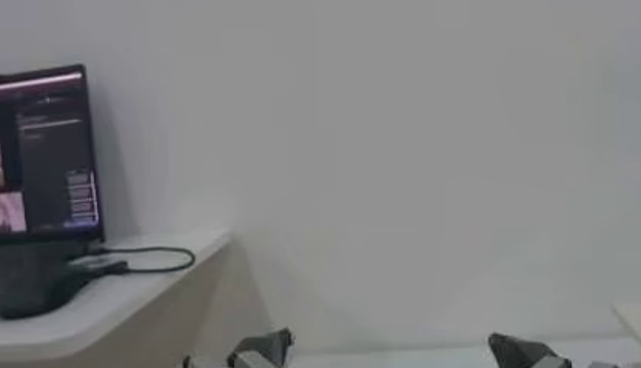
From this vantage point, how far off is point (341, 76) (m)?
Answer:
~0.695 m.
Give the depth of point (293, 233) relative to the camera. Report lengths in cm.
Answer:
~74.0 cm.
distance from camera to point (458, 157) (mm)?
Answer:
~675 mm.
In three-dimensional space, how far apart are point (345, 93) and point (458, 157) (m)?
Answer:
~0.176 m.
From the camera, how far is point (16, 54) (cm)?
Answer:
~79.4 cm.
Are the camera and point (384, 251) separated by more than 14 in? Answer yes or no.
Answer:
Yes.
